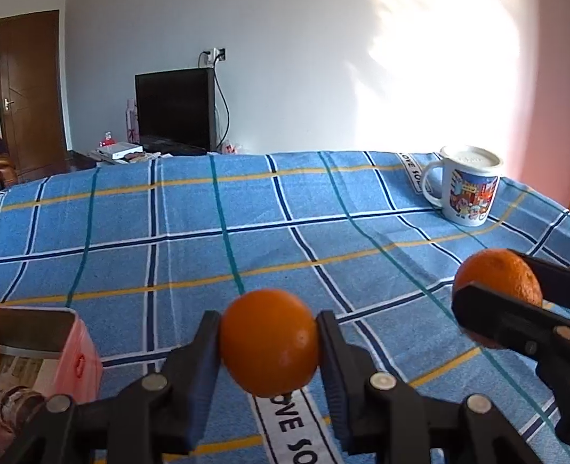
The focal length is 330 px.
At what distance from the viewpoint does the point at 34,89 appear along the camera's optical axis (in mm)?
2870

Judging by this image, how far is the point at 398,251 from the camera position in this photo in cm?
33.7

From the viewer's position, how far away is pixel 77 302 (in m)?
0.237

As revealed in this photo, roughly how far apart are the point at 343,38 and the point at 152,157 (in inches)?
46.91

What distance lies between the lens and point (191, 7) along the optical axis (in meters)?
1.535

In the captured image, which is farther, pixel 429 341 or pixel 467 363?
pixel 429 341

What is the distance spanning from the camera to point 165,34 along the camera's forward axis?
5.765ft

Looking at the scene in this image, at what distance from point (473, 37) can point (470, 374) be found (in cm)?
110.8

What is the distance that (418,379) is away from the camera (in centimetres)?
19.1

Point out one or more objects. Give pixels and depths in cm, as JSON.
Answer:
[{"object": "printed mug", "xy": [466, 183], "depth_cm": 38.5}]

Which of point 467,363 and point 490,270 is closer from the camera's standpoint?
point 490,270

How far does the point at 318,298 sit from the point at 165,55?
7.006ft

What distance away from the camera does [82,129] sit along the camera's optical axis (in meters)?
3.152

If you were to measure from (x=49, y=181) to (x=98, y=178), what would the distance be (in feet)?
0.246

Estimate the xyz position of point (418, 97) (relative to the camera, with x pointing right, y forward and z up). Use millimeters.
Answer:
(491, 1047, 488)

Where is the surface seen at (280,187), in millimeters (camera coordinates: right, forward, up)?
(-5, 412, 56)

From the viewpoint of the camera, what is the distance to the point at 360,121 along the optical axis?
1231 millimetres

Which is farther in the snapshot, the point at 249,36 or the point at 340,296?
the point at 249,36
